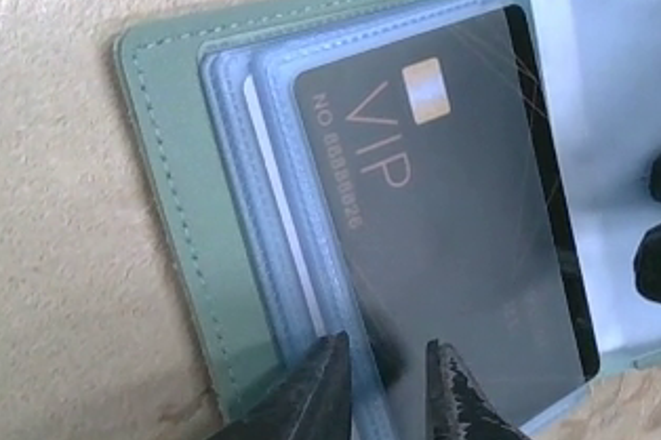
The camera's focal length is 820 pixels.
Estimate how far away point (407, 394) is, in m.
0.162
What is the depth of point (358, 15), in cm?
15.5
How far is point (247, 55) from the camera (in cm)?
14.2
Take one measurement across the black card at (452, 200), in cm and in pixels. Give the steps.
Real size ≈ 8.6 cm
Opposite edges: (404, 41), (520, 421)
Size in the image = √((520 − 404)² + (421 − 41)²) = 397 px
